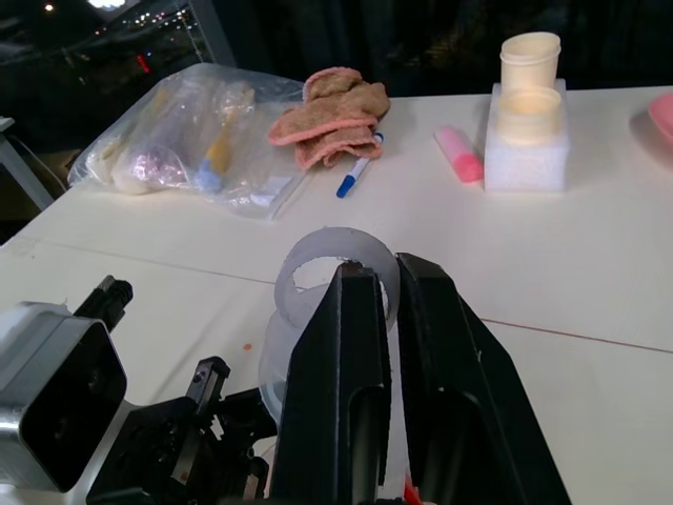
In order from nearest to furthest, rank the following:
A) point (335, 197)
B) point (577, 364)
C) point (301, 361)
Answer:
point (301, 361) → point (577, 364) → point (335, 197)

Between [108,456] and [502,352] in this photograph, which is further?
[108,456]

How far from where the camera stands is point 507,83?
0.421 metres

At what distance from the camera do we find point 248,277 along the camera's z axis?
0.441 m

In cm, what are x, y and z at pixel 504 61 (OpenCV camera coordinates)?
(17.5, -19.3, 42.1)

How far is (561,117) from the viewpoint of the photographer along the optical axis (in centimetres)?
39.2

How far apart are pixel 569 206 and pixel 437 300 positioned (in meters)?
0.382

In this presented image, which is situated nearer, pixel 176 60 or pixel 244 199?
pixel 244 199

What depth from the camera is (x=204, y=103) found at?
66.2cm

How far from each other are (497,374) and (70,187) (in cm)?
77.1

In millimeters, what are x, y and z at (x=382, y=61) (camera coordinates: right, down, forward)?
(125, -467, 1023)

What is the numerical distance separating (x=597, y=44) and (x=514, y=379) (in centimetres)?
100.7

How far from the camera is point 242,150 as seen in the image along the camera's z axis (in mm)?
592

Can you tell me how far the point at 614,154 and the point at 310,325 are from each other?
1.551 ft

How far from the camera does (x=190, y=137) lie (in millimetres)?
612

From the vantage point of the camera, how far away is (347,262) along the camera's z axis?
88 millimetres

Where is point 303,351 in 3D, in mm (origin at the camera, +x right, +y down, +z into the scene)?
(-5, 16, 68)

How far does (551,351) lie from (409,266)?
0.876ft

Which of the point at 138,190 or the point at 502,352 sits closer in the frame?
the point at 502,352

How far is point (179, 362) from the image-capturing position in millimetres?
383

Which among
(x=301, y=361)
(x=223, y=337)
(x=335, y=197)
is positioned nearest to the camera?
(x=301, y=361)

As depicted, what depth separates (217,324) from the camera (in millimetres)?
404

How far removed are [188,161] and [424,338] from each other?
0.564 metres
